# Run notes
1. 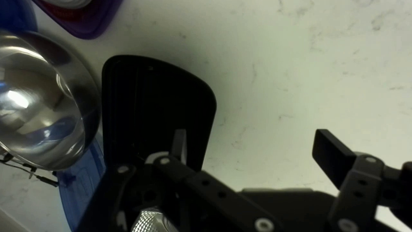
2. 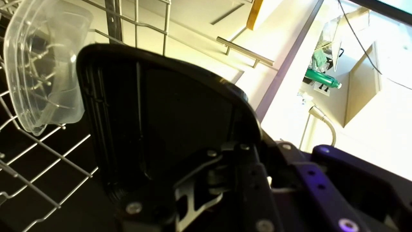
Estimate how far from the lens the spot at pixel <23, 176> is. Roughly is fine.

354 mm.

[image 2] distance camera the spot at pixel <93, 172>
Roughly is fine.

372 mm.

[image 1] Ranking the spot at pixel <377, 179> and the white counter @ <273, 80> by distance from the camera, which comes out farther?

The white counter @ <273, 80>.

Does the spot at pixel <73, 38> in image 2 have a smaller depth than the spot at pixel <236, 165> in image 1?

Yes.

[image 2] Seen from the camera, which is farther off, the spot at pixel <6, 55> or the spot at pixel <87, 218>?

The spot at pixel <87, 218>.

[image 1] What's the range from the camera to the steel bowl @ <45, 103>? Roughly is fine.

353 mm.

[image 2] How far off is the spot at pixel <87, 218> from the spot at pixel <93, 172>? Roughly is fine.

69 mm.

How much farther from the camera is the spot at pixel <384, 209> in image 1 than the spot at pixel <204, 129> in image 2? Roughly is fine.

137 mm.

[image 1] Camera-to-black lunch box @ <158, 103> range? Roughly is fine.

347 mm.

